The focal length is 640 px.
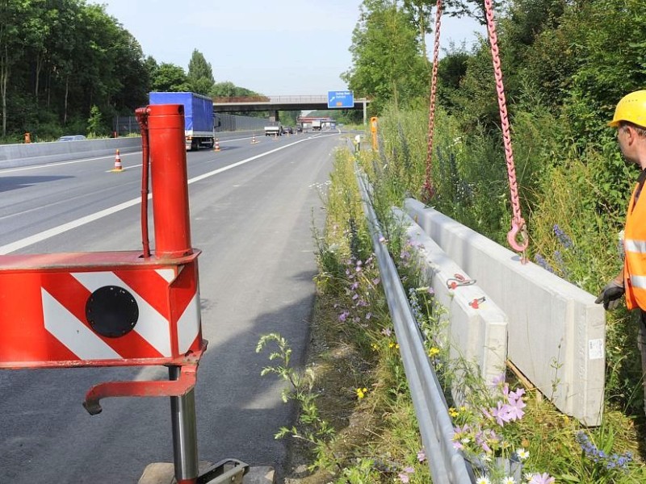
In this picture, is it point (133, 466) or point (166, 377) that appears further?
point (166, 377)

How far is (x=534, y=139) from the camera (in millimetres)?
7949

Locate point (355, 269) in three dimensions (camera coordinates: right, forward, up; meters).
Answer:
(0.29, 5.68, -0.25)

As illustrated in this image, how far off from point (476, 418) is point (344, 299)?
363cm

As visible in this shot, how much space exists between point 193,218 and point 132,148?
28466 millimetres

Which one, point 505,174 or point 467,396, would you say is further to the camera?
point 505,174

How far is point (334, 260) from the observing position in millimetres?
6633

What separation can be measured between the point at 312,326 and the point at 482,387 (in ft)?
9.32

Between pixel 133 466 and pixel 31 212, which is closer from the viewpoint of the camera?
pixel 133 466

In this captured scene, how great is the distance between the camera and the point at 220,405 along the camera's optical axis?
13.2ft

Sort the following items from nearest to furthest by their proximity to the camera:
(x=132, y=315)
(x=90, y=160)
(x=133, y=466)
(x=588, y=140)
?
(x=132, y=315)
(x=133, y=466)
(x=588, y=140)
(x=90, y=160)

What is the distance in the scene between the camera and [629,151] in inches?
106

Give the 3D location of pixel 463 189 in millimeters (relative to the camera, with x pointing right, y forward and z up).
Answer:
(1586, 7270, 590)

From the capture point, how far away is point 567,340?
3051mm

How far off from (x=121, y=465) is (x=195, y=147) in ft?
121

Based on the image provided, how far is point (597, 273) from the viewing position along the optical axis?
4305 millimetres

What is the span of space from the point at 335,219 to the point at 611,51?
516 cm

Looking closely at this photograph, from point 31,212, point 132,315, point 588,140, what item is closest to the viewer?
point 132,315

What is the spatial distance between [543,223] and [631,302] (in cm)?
331

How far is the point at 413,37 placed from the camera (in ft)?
88.3

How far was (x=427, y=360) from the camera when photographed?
2.62m

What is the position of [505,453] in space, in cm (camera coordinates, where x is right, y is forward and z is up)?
(72, 251, -83)

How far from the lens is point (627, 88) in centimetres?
564
